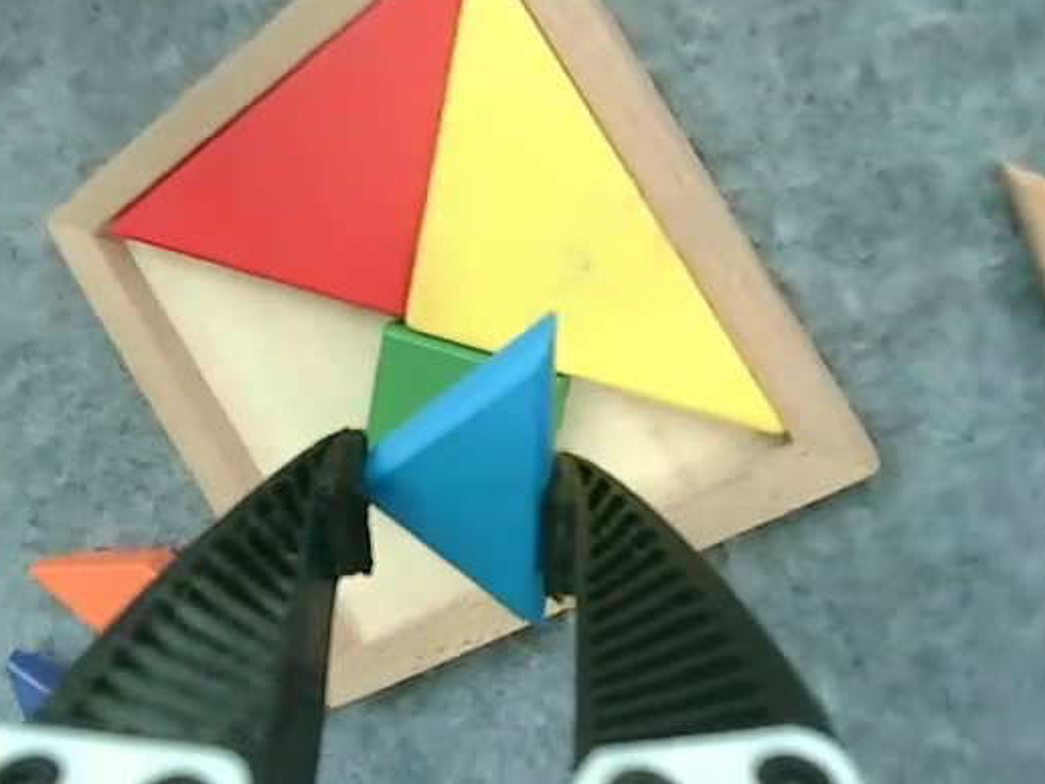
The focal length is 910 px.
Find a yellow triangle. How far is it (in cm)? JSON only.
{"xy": [561, 240], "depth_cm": 15.4}
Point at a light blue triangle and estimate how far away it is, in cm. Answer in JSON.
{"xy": [480, 462], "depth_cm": 11.6}
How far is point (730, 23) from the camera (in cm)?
14.5
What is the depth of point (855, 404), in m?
0.149
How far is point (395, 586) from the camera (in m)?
0.184
